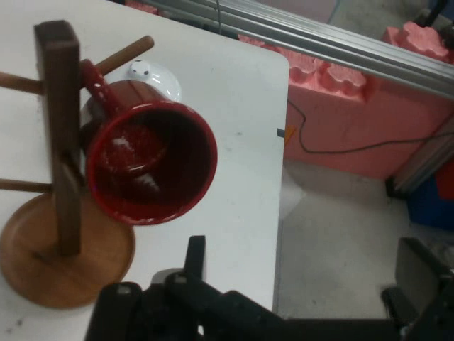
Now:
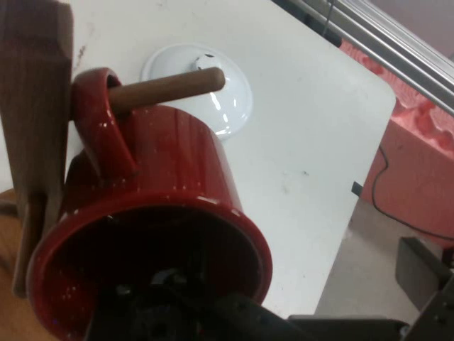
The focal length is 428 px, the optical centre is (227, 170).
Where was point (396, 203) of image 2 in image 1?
[331, 155]
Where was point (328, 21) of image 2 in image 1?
[220, 24]
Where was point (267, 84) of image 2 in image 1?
[189, 80]
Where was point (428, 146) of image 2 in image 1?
[336, 98]
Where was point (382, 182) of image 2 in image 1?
[314, 141]
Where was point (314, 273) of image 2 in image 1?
[269, 199]
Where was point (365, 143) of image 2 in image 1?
[277, 101]
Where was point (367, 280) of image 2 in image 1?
[330, 225]
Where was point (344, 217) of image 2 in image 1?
[278, 155]
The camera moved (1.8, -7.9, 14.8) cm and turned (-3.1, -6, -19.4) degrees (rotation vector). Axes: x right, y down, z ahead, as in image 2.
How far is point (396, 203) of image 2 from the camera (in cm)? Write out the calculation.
Same point in image 1: (331, 155)
Lens distortion: small
With the camera's turn undone = (331, 155) rotated by (3.1, 6, 19.4) degrees = (382, 176)
Disparity in y = 176 - 203 = -27 px
Pixels from centre = 176 - 170 = 6 px
Depth = (focal length * move down - pixels from centre * move ahead) / disparity = (428 * (-7.9) - 6 * 14.8) / (-27) = (-3381.2 - 88.8) / (-27) = -3470 / (-27) = 128.5 cm
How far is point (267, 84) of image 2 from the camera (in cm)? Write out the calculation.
Same point in image 1: (189, 80)
Lens distortion: small
With the camera's turn undone = (189, 80) rotated by (3.1, 6, 19.4) degrees = (269, 56)
Disparity in y = 56 - 84 = -28 px
Pixels from centre = 56 - 170 = -114 px
Depth = (focal length * move down - pixels from centre * move ahead) / disparity = (428 * (-7.9) - (-114) * 14.8) / (-28) = (-3381.2 - (-1687.2)) / (-28) = -1694 / (-28) = 60.5 cm
